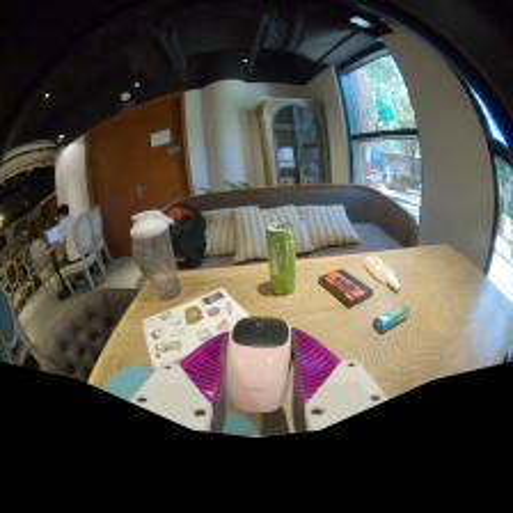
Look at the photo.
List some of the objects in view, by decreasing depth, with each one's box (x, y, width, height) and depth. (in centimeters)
white chair: [89, 206, 23, 55], 223.1 cm
glass door cabinet: [259, 98, 73, 88], 214.0 cm
striped pillow: [202, 208, 36, 48], 126.4 cm
black backpack: [167, 204, 39, 64], 122.9 cm
striped pillow: [234, 206, 82, 57], 121.1 cm
striped pillow: [298, 204, 64, 46], 119.3 cm
white glue bottle: [364, 256, 37, 35], 45.2 cm
black red cassette tape: [318, 270, 55, 37], 42.4 cm
green soda can: [266, 222, 29, 73], 38.6 cm
white sticker sheet: [142, 289, 108, 80], 35.0 cm
blue green battery: [373, 305, 37, 29], 29.7 cm

